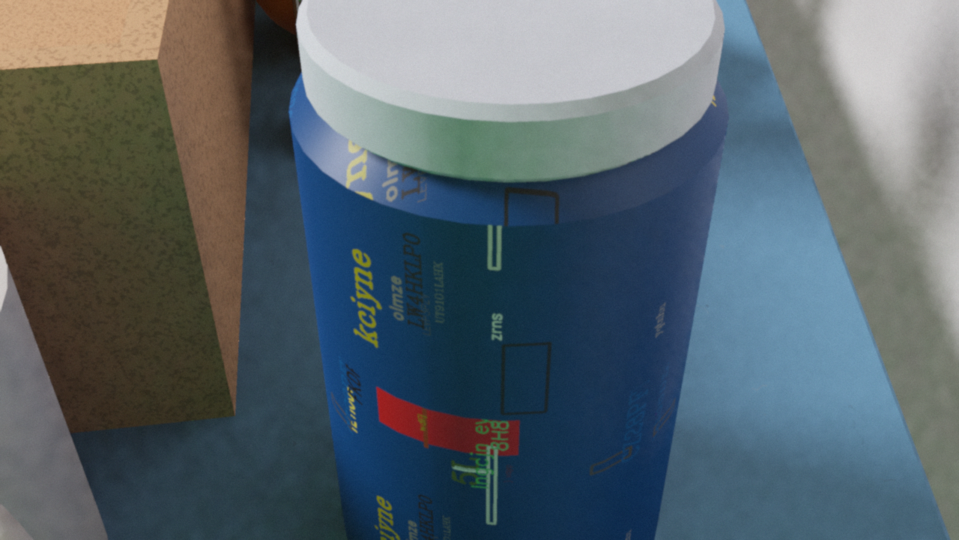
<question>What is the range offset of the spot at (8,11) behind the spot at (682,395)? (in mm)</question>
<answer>Along the optical axis, the spot at (8,11) lies beyond the spot at (682,395) by 197 millimetres.</answer>
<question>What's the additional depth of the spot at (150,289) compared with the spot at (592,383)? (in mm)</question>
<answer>Relative to the spot at (592,383), the spot at (150,289) is further back by 80 millimetres.</answer>
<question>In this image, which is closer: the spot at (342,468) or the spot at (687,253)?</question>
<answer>In the comparison between the spot at (342,468) and the spot at (687,253), the closer to the camera is the spot at (687,253).</answer>
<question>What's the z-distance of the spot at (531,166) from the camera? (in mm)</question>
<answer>The camera's distance to the spot at (531,166) comes out to 171 millimetres.</answer>
